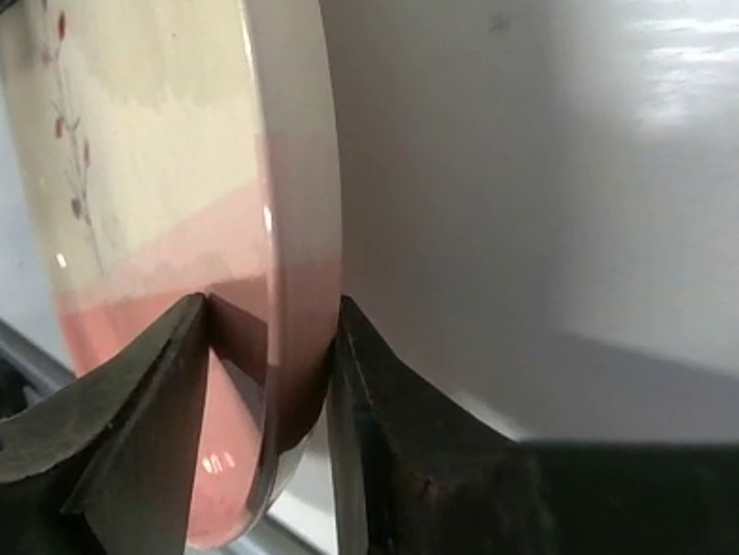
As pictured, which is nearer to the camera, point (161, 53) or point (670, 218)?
point (670, 218)

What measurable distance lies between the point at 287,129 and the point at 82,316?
0.18m

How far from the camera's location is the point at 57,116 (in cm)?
23.5

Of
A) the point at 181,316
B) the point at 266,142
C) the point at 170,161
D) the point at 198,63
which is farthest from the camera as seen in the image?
the point at 170,161

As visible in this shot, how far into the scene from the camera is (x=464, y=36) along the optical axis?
0.12m

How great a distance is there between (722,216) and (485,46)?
1.69 inches

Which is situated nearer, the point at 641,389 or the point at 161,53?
the point at 641,389

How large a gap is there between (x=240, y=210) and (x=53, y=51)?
0.398ft

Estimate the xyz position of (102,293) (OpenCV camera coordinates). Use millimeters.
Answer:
(-90, 5, 243)

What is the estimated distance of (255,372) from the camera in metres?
0.15

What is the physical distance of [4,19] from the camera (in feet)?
0.81

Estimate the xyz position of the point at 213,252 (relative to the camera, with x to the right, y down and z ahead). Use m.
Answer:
(-0.035, -0.006, 0.164)

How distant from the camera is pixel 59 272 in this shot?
0.869 ft

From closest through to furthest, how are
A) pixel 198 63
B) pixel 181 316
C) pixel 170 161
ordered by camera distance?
1. pixel 181 316
2. pixel 198 63
3. pixel 170 161

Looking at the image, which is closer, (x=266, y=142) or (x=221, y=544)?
(x=266, y=142)

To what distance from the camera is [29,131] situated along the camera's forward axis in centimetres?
25.8

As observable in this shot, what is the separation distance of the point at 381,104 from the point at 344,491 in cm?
6.9

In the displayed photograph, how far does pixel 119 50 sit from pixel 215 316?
0.08 m

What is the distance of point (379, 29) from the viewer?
0.433 feet

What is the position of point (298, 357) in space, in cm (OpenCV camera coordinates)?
(-1.2, 1.3, 12.0)

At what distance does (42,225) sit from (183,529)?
18.2cm

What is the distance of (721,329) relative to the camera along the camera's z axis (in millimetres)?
106

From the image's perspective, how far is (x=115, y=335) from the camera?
9.41 inches
